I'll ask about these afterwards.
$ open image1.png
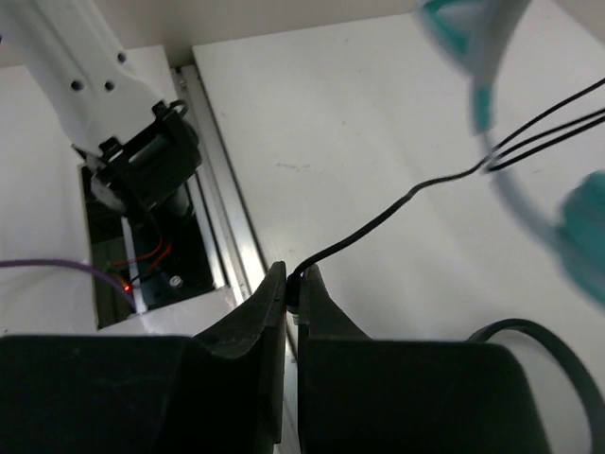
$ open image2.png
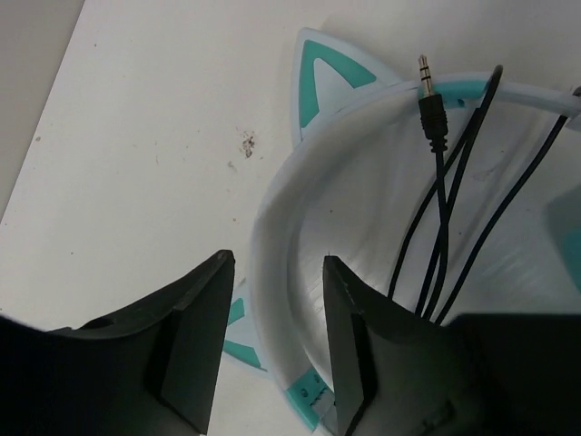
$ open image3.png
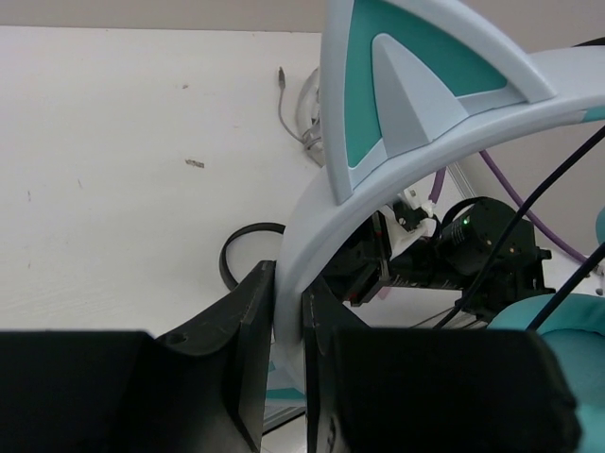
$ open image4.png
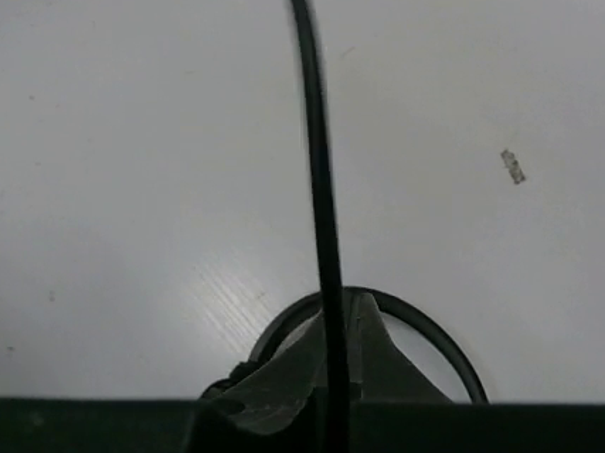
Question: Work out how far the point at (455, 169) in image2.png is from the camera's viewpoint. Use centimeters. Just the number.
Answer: 15.9

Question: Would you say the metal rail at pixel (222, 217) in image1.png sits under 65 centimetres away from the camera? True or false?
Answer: true

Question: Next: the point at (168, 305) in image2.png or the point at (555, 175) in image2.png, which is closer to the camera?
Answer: point at (168, 305) in image2.png

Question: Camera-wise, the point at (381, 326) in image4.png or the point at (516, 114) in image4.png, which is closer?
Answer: point at (381, 326) in image4.png

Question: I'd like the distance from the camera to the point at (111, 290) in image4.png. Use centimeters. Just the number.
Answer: 39.1

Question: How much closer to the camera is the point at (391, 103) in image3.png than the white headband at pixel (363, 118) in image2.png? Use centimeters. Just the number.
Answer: 6.8

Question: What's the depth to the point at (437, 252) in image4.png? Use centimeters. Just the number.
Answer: 37.1

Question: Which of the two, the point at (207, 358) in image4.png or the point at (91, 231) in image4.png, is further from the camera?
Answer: point at (91, 231) in image4.png

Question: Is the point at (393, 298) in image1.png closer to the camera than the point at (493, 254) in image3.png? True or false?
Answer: false

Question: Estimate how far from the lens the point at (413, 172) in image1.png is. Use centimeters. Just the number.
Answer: 47.1

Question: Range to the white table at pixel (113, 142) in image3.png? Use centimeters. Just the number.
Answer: 58.4

